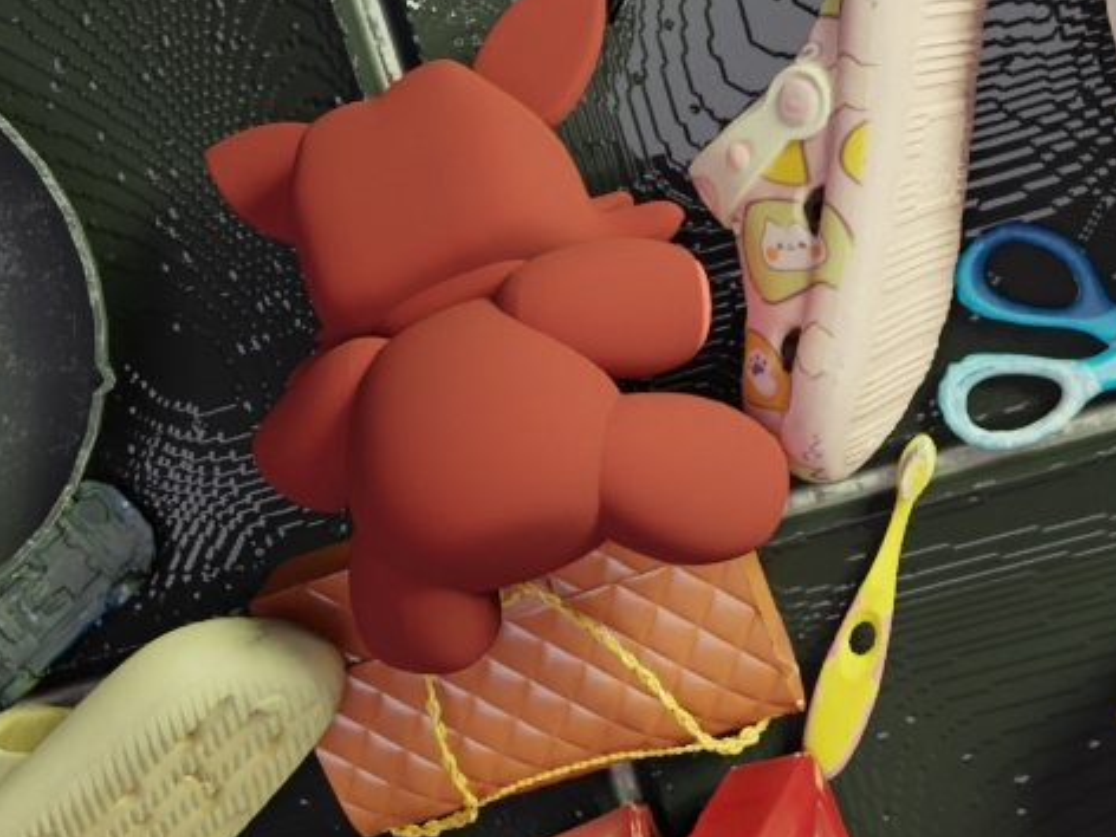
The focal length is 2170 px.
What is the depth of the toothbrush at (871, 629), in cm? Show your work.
Opposite edges: (932, 436), (819, 773)
Real size across the line of sight ≈ 12.7 cm
Apparent size = sqrt((932 - 819)^2 + (773 - 436)^2) = 355 px
Distance from the camera = focal length * real size / apparent size = 2170 * 12.7 / 355 = 77.6 cm
